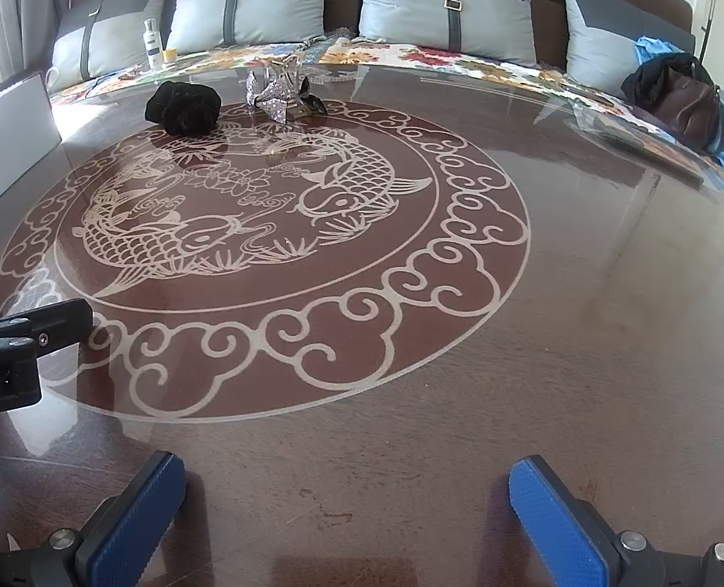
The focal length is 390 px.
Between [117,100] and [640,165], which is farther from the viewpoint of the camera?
[117,100]

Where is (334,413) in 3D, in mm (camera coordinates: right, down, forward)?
(-9, 39, 120)

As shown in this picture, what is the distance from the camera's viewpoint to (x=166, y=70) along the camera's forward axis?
84.3 cm

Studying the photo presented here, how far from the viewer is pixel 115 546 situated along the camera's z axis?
0.185ft

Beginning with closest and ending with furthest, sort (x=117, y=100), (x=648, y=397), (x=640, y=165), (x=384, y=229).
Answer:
(x=648, y=397) < (x=384, y=229) < (x=640, y=165) < (x=117, y=100)

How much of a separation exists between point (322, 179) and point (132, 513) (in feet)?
0.652

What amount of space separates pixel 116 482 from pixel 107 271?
0.374 ft

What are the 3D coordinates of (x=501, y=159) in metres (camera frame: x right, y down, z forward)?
(0.103, -0.102, 0.262)

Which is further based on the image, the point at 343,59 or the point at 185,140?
the point at 343,59

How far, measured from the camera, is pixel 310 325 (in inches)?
5.74

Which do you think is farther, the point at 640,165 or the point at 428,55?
the point at 428,55

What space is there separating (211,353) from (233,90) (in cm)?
36.5

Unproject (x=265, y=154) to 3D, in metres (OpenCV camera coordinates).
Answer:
(-0.066, -0.098, 0.250)

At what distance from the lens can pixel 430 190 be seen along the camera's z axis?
0.220 metres

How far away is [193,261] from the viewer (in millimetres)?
171

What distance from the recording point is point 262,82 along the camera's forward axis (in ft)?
0.954

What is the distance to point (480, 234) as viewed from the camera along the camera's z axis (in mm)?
192

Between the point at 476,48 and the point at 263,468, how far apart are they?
48.29 inches

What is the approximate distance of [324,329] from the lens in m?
0.145

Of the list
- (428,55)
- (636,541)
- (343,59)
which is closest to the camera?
(636,541)

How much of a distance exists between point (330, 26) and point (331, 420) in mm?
1299

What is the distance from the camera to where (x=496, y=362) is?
0.137 meters

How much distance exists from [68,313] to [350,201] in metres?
0.150
